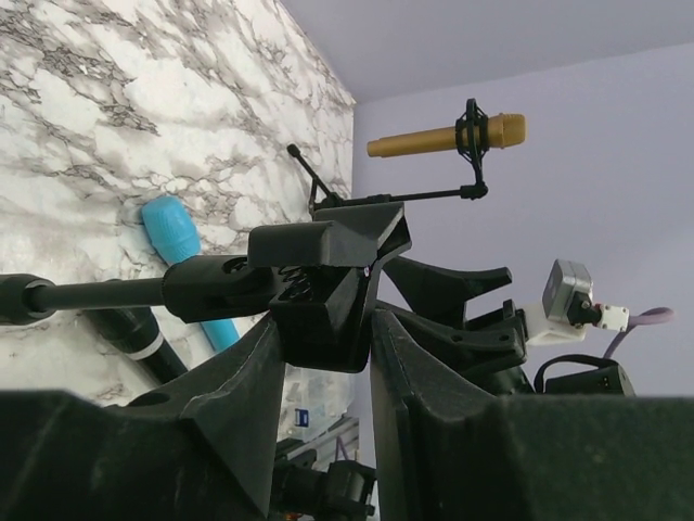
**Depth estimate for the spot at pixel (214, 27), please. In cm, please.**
54.2 cm

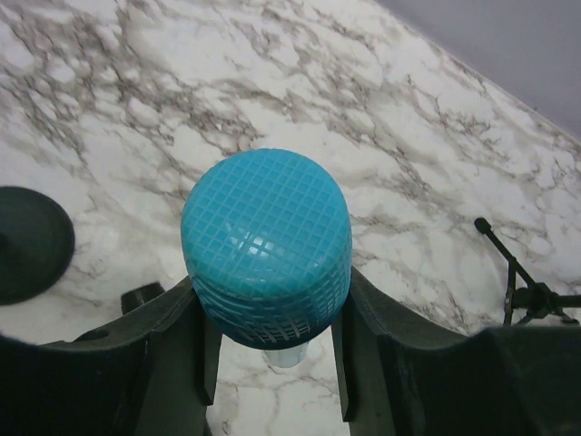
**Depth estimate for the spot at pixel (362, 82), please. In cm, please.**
48.6 cm

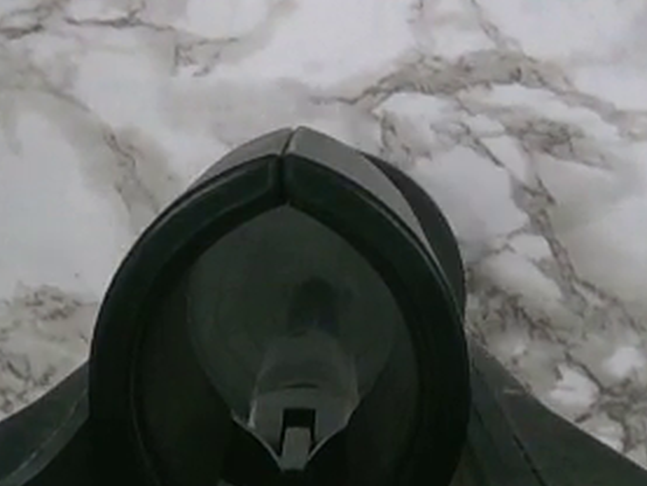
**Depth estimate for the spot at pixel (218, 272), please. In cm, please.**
12.5 cm

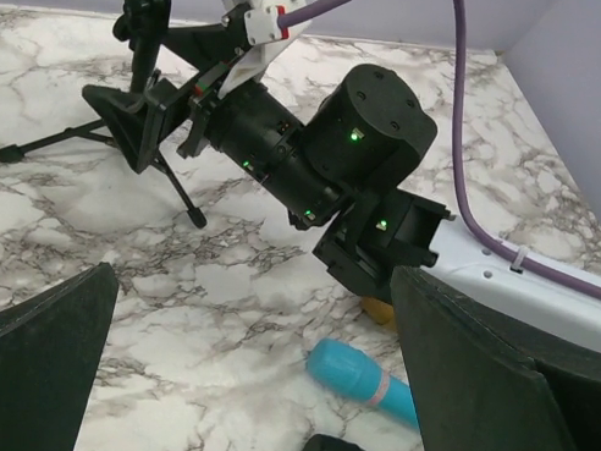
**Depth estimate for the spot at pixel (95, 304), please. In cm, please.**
13.1 cm

